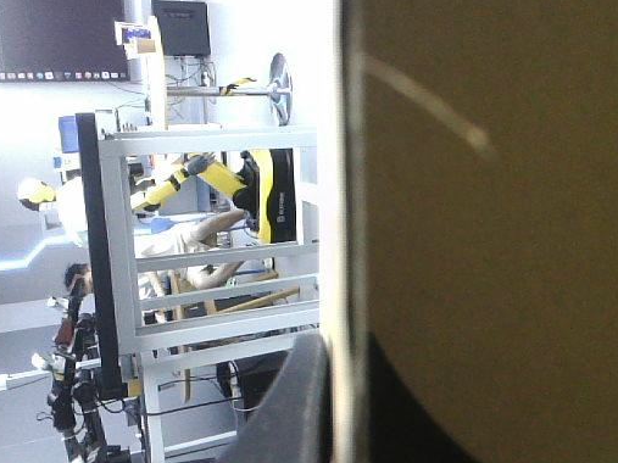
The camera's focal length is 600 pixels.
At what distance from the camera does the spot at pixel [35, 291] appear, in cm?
Approx. 551.1 cm.
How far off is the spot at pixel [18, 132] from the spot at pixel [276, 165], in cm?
Approx. 263.0 cm.
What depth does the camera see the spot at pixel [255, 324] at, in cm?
Approx. 248.0 cm.
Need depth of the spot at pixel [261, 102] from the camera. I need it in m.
Approx. 4.661 m.
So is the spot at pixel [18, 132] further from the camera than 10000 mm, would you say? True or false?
False.
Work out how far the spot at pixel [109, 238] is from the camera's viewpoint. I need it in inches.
Approx. 78.9 in.
